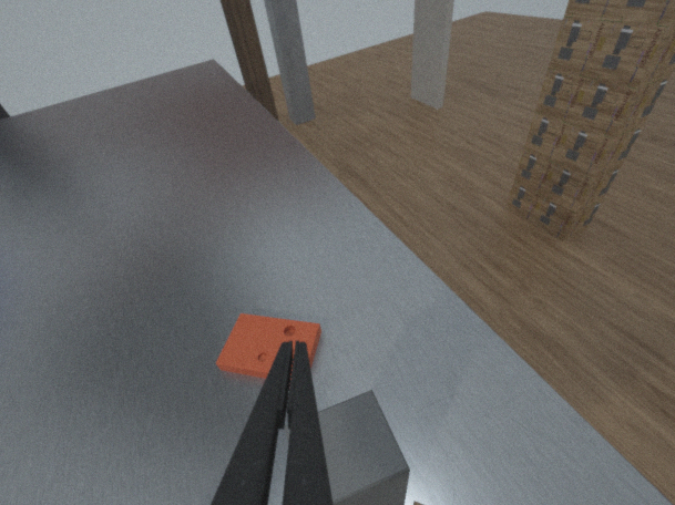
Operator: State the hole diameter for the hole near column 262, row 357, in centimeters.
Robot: 0.8 centimeters
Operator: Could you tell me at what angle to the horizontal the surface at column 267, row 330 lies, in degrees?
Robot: 0 deg
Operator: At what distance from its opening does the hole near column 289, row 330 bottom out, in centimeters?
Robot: 0.6 centimeters
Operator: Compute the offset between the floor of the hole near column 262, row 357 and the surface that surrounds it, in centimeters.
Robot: 0.3 centimeters
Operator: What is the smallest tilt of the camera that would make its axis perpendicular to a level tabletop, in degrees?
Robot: 47 deg
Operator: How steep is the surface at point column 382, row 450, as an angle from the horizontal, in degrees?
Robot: 0 deg
